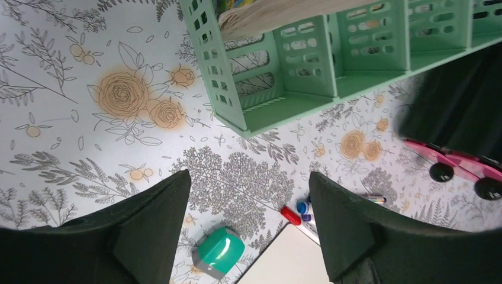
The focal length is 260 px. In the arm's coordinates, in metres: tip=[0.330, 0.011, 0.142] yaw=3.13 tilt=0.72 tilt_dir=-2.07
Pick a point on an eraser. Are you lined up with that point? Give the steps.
Eraser: pixel (218, 251)
Spot straight below the gripper: (202, 134)
Gap right in the image: about 0.008 m
Gap up in the image: about -0.131 m
Image right, in the arm's axes = (cos(yaw), sin(yaw)) = (cos(3.13), sin(3.13)) = (-1.000, 0.012)
Image up, in the arm's axes = (-sin(yaw), cos(yaw)) = (-0.012, -1.000)
Move = gap right * image right + gap up * image up = 0.008 * (-1.000, 0.012) + (-0.131) * (-0.012, -1.000) = (-0.006, 0.131) m
Goal = tip + move = (0.330, 0.011) + (-0.006, 0.131) = (0.324, 0.142) m
Distance to move = sqrt((-0.006)^2 + 0.131^2) = 0.131 m
Lined up (within 0.02 m)? 0.131 >= 0.02, so no
